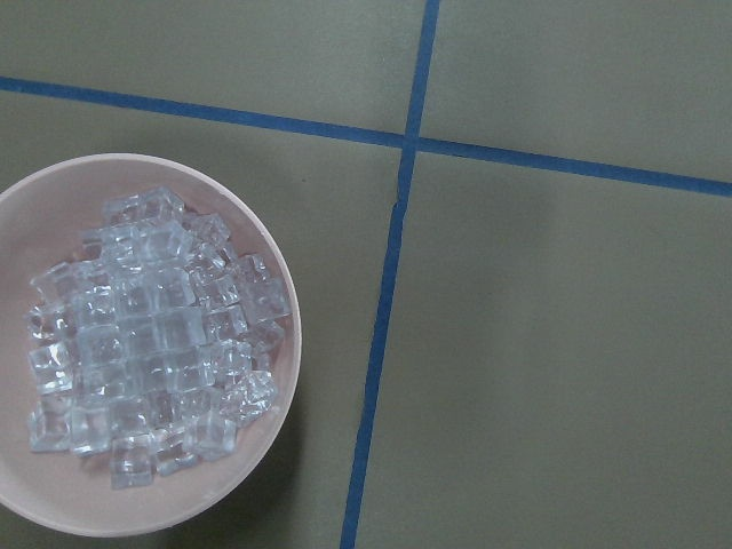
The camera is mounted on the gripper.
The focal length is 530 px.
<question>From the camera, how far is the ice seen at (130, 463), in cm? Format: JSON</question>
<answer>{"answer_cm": 31.7}</answer>
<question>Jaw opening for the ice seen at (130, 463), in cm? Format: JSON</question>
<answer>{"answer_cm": 2.4}</answer>
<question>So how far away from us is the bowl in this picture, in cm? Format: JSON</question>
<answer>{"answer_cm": 29.9}</answer>
